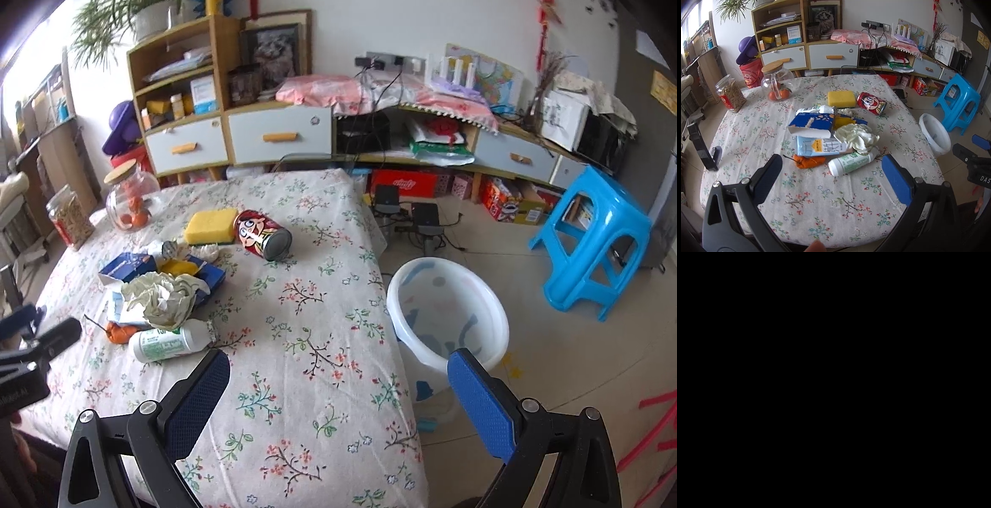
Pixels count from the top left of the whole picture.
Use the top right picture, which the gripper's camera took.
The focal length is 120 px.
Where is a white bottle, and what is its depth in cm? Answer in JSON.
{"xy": [849, 164], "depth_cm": 22.5}
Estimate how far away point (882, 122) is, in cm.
33.7
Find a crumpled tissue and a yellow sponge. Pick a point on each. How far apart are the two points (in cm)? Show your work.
Crumpled tissue: at (857, 138), depth: about 21.1 cm
Yellow sponge: at (841, 99), depth: about 36.6 cm
Offset in the image plane: about 10.1 cm
Depth offset = 36.6 - 21.1 = 15.5 cm
Total distance = sqrt(offset in the image plane^2 + depth offset^2) = sqrt(10.1^2 + 15.5^2) = 18.5 cm
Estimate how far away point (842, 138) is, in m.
0.211
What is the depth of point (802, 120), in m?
0.250
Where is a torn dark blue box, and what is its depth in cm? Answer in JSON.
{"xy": [813, 124], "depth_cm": 23.7}
